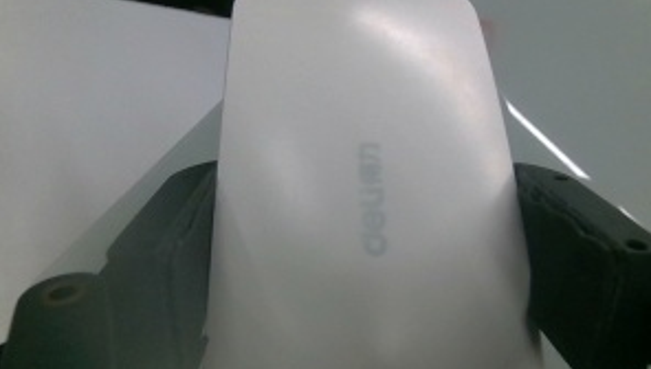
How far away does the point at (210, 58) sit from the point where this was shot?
About 18.7 inches from the camera.
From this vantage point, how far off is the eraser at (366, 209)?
Maybe 3.3 inches.
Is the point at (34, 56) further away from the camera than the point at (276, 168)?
Yes
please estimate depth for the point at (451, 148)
It's 3.4 inches away.
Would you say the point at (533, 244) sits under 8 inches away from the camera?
Yes
